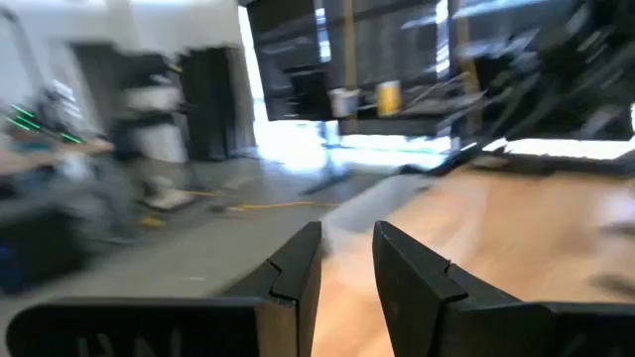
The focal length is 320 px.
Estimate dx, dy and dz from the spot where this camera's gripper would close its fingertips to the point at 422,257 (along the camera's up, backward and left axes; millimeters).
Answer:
(1, 35, -14)

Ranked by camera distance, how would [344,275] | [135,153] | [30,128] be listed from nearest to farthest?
[344,275]
[30,128]
[135,153]

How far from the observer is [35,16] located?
2.61 m

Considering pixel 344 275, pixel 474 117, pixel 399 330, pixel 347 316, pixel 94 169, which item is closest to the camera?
pixel 399 330

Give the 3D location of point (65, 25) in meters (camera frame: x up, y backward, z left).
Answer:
(1.348, -2.737, 2.190)

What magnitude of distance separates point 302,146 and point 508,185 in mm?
3605

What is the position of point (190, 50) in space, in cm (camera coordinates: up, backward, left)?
(138.9, -336.1, 137.4)

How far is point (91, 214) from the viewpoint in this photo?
2.73 metres

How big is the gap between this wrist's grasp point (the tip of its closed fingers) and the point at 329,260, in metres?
0.35

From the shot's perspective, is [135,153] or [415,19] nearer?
[415,19]

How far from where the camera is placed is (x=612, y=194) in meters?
0.51

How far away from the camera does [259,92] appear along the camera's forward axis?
3.90m

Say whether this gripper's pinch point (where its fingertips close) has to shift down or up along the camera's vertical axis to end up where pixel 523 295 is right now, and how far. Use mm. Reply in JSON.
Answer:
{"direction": "down", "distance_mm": 100}

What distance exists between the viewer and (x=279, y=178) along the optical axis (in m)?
3.70

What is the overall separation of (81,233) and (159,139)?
4.174 ft

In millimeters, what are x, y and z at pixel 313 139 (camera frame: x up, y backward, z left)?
(532, -4024, 94)

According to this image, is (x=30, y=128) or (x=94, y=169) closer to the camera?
(x=30, y=128)

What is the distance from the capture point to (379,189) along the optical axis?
0.49 meters

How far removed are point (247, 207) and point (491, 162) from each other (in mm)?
2552

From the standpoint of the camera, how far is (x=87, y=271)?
2245 millimetres

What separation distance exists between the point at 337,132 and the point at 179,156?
5.876 feet

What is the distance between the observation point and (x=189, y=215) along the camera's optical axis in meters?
2.99

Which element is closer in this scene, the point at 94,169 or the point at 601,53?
the point at 601,53

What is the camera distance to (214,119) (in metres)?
3.71

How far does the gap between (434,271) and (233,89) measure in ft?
13.19

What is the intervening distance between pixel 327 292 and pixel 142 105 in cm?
327.5

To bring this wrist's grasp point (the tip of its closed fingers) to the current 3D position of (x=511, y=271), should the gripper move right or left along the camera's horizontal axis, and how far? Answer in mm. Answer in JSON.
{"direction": "right", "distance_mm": 214}
